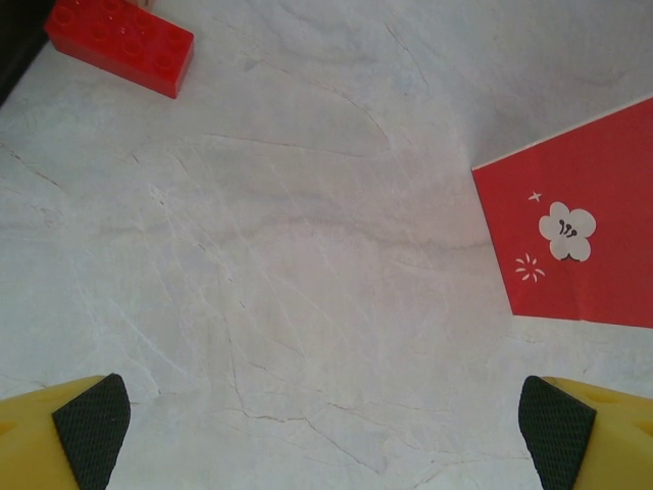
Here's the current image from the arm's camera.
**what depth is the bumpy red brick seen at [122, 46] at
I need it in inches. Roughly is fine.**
8

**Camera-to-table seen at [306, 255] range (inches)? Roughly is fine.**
10

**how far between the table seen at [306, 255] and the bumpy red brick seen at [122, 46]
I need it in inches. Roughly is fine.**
6

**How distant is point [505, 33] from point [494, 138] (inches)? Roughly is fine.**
3

